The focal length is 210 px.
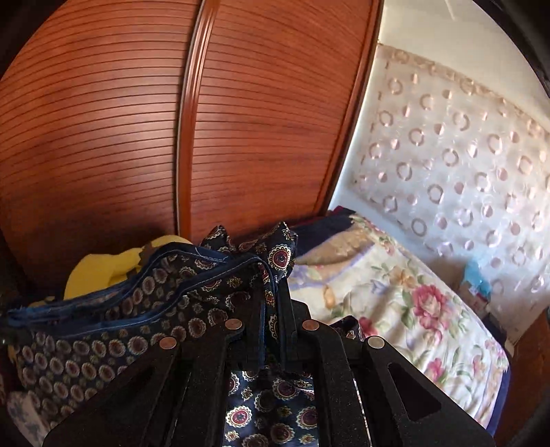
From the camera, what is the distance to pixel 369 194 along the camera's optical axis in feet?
5.764

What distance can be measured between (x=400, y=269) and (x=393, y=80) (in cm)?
154.6

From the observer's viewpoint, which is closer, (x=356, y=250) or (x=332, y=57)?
(x=332, y=57)

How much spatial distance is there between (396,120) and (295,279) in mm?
1602

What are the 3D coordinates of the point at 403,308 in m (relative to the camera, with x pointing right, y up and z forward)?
(0.516, -0.316, 0.658)

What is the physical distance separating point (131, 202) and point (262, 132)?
46.0 cm

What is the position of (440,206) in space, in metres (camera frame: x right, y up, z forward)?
(1.325, 0.163, 1.242)

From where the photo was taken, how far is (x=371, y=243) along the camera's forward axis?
92.0cm

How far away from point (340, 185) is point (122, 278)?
1996 mm

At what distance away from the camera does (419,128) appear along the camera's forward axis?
1220 millimetres

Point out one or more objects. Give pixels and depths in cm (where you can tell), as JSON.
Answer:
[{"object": "rose-print quilt", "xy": [395, 292], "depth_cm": 72.4}, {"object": "garment", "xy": [138, 309]}]

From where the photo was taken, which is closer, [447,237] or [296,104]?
[296,104]

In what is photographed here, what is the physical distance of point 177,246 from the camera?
0.163 m

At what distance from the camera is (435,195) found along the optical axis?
1.263 meters

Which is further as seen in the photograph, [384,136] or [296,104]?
[384,136]

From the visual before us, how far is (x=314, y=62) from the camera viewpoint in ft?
1.818

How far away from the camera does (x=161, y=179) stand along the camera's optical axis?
549 mm

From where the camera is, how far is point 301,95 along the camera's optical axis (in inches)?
24.39
